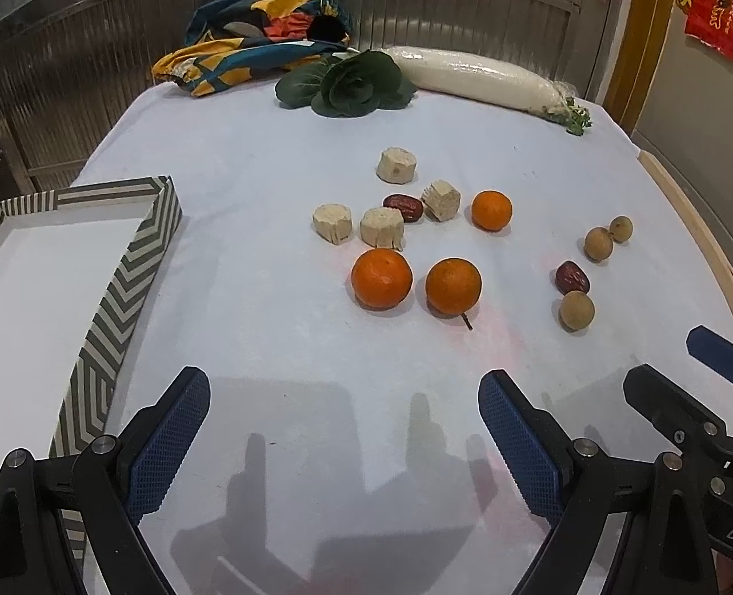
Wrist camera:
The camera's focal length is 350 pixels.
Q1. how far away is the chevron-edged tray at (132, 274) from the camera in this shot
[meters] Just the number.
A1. 0.171

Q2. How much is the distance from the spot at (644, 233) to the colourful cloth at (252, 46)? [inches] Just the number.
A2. 22.3

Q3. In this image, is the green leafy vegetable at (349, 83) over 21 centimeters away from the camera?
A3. yes

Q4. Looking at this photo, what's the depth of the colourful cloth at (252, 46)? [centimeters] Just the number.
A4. 39.9

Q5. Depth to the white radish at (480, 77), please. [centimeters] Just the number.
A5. 40.6

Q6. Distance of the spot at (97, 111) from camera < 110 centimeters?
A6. yes

